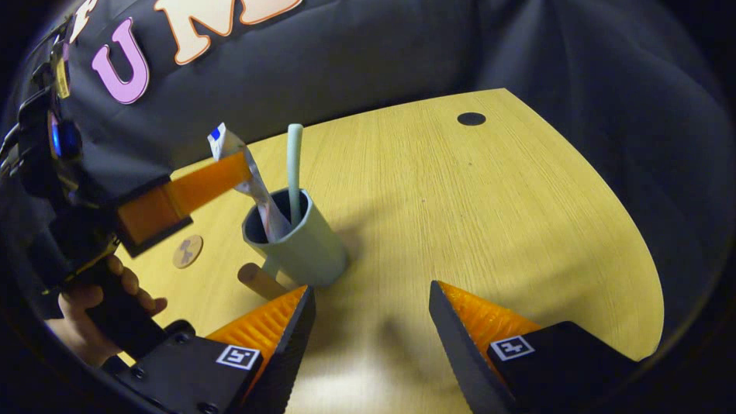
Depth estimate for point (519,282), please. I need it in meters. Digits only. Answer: 0.208
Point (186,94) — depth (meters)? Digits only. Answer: 0.494
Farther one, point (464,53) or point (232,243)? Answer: point (464,53)
